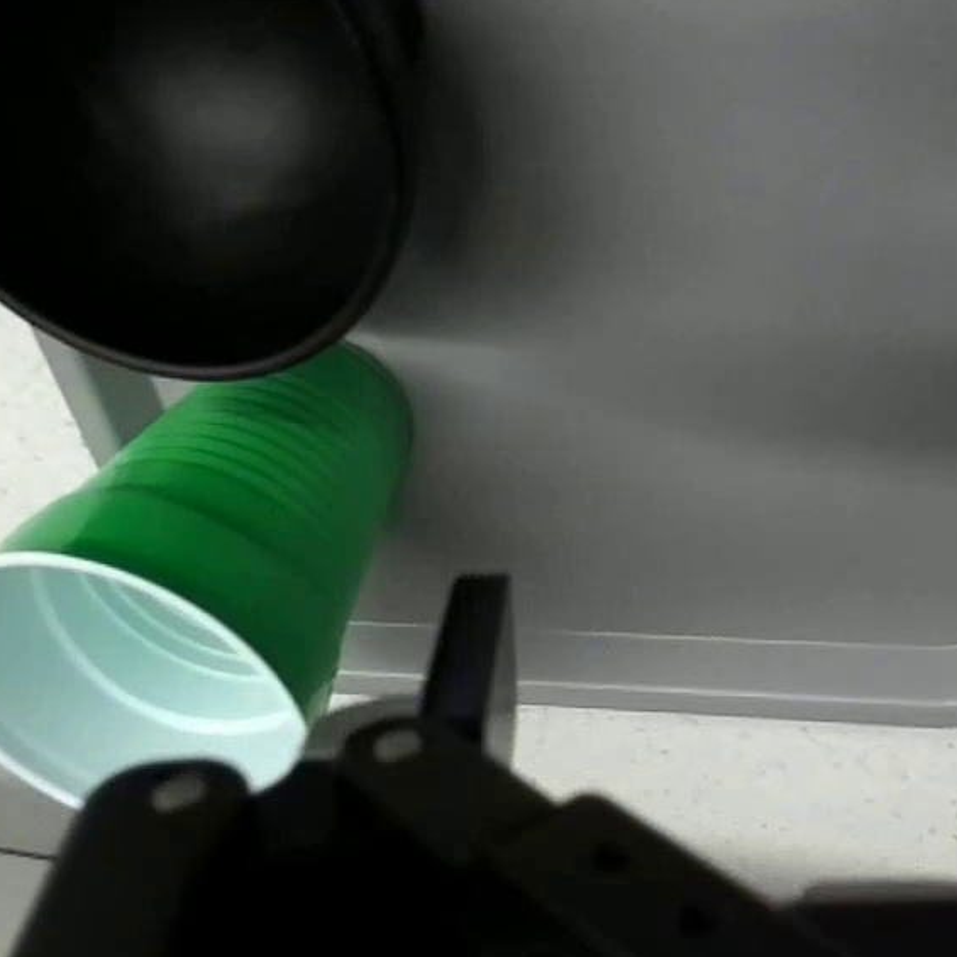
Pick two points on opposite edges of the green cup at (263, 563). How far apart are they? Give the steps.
Physical size ≈ 12.7 cm
Edges: (1, 762), (407, 456)
Apparent size = √((407 − 1)² + (762 − 456)²) = 508 px
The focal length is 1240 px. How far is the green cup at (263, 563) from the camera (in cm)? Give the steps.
Distance = focal length × physical size ÷ apparent size = 1240 × 12.7 ÷ 508 = 31.0 cm
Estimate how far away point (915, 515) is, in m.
0.349
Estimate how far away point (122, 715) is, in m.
0.319
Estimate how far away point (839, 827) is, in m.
0.445
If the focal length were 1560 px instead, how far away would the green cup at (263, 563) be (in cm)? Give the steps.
Distance = focal length × physical size ÷ apparent size = 1560 × 12.7 ÷ 508 = 39.0 cm
